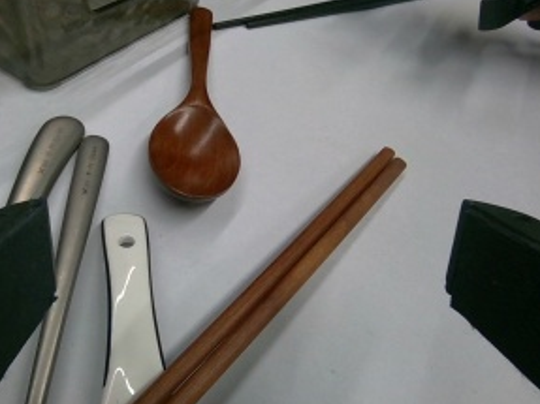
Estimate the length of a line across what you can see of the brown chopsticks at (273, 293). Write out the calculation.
True span ≈ 1.4 cm
Edges: (258, 278), (285, 305)
Span in the image = √((285 − 258)² + (305 − 278)²) = 38 px
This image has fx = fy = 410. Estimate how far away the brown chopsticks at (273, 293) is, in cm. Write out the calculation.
Distance = focal length × true span / span in the image = 410 × 1.4 / 38 = 15.1 cm
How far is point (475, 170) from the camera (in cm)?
23.8
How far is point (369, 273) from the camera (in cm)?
17.5
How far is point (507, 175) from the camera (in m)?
0.240
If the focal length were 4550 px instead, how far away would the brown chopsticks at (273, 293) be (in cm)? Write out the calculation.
Distance = focal length × true span / span in the image = 4550 × 1.4 / 38 = 167.6 cm
